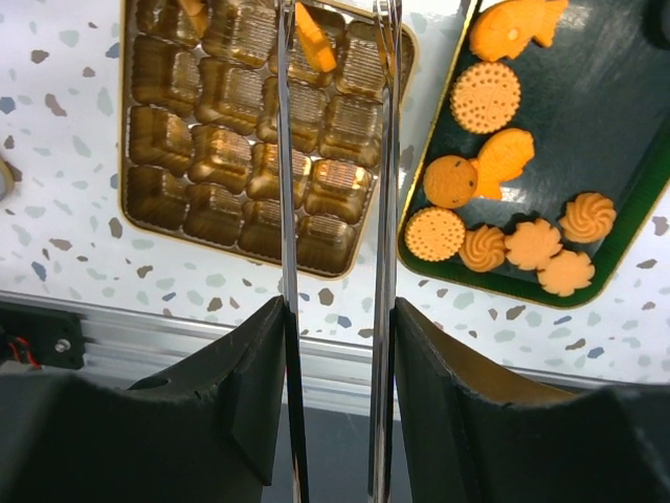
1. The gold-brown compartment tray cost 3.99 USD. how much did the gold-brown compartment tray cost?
3.99 USD
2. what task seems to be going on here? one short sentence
Orange cookie-like pieces seem to be getting moved between a green tray and a divided tray.
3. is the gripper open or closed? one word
Open
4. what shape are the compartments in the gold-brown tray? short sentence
They are roughly square with rounded corners.
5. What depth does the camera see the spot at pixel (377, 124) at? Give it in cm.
Roughly 30.2 cm.
